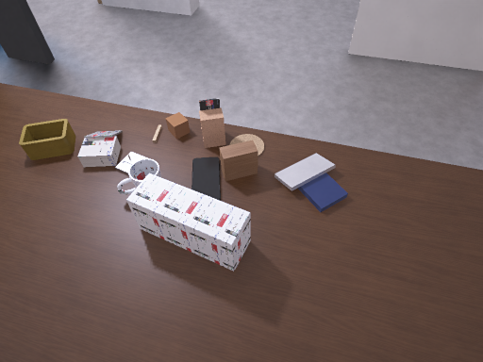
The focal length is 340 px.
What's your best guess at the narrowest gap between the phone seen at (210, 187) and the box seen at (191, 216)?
3.3 centimetres
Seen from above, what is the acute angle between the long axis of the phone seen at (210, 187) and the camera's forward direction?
2°
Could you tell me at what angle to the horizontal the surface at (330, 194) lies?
0°
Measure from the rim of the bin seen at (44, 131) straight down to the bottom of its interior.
4.9 centimetres
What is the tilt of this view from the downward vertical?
40°
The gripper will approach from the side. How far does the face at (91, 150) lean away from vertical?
90°
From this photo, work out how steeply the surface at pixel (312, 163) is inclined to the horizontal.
14°
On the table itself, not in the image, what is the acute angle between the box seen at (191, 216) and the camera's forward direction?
62°
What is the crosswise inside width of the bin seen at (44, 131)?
6.4 centimetres
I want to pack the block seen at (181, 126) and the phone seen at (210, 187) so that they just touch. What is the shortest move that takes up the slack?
9.9 centimetres
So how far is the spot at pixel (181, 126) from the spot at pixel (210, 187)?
21.3 centimetres
